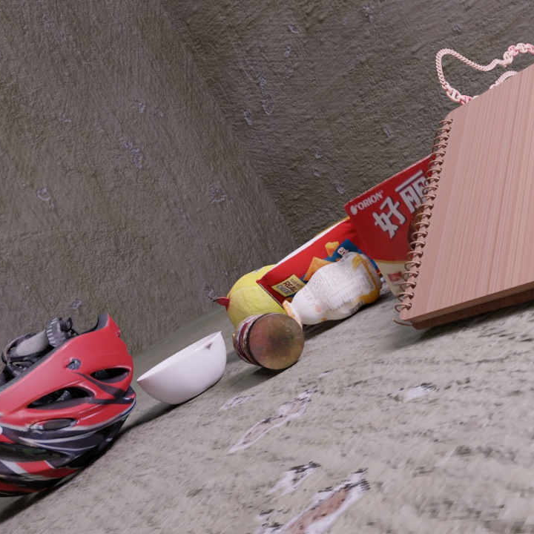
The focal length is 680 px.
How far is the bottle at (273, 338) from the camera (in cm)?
70.8
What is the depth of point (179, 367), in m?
0.809
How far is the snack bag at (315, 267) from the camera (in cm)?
81.1
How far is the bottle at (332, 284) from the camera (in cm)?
75.8
